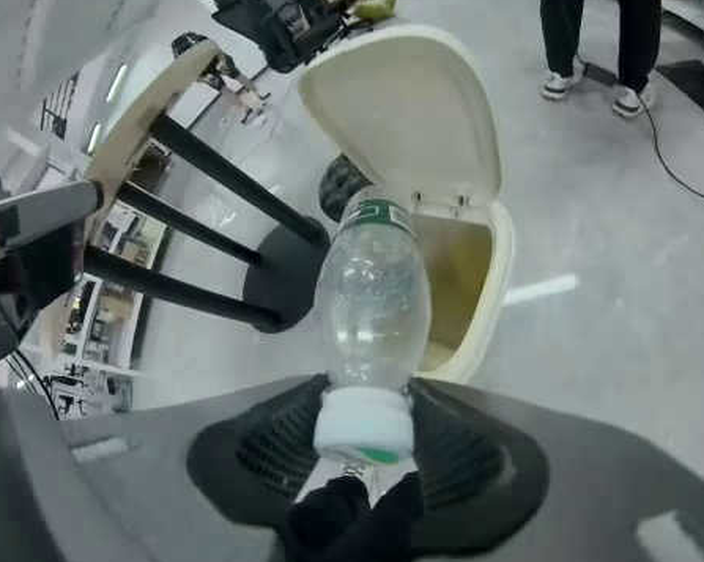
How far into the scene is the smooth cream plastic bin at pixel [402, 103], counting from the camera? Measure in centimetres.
18.8 centimetres
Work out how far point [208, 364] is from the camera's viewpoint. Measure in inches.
46.4 inches
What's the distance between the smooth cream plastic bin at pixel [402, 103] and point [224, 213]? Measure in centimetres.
186.4 centimetres
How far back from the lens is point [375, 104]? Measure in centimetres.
20.1 centimetres
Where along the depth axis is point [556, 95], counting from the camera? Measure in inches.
22.2 inches
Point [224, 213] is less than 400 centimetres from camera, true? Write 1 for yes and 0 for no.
1
